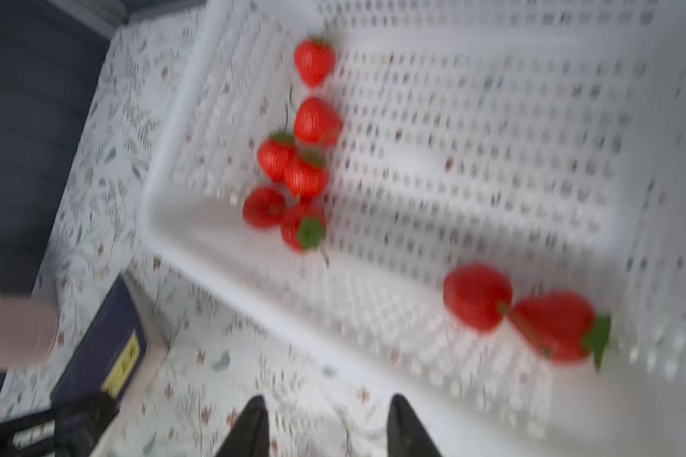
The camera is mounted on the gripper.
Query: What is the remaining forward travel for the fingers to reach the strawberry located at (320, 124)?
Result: 0.248 m
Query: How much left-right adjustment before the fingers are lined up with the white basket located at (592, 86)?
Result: 0.169 m right
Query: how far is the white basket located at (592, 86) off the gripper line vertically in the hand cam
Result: 0.049 m up
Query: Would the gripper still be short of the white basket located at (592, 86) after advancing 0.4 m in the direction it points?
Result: no
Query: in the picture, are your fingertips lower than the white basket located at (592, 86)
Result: yes
